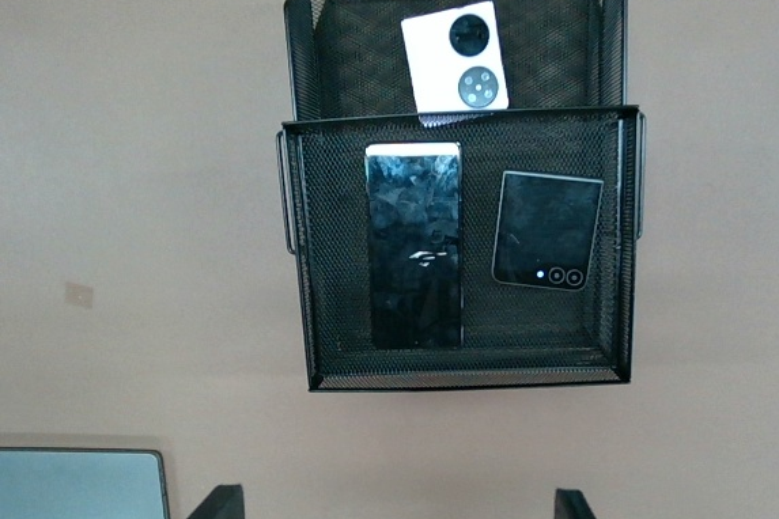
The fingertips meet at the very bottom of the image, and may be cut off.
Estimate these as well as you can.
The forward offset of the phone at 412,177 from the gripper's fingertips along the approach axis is 23.7 centimetres.
